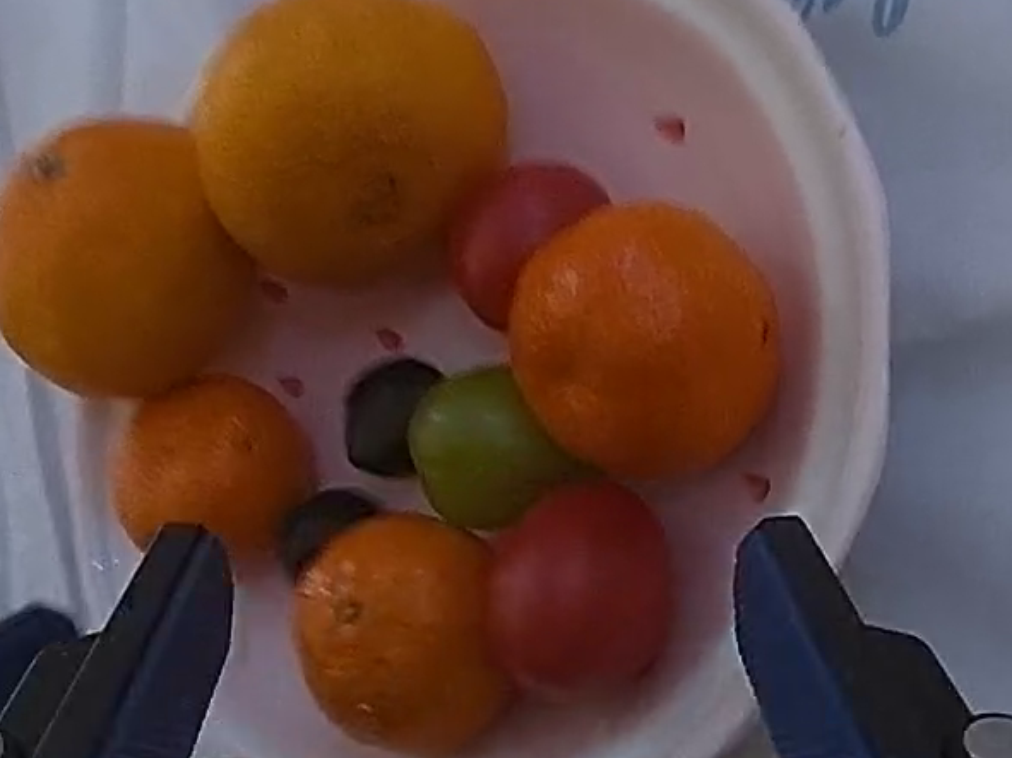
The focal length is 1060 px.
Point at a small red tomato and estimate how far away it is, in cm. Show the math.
Position in the image: (576, 575)
Edge pixels: (487, 589), (672, 589)
Apparent span = 672 − 487 = 185 px
Actual span ≈ 3.0 cm
Depth = focal length × actual span ÷ apparent span = 1060 × 3.0 ÷ 185 = 17.2 cm
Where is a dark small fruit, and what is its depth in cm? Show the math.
Position in the image: (386, 399)
Edge pixels: (368, 472), (402, 356)
Apparent span = √((402 − 368)² + (472 − 356)²) = 121 px
Actual span ≈ 2.4 cm
Depth = focal length × actual span ÷ apparent span = 1060 × 2.4 ÷ 121 = 21.0 cm
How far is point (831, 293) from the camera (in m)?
0.15
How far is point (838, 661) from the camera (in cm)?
8.8
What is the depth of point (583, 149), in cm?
20.6
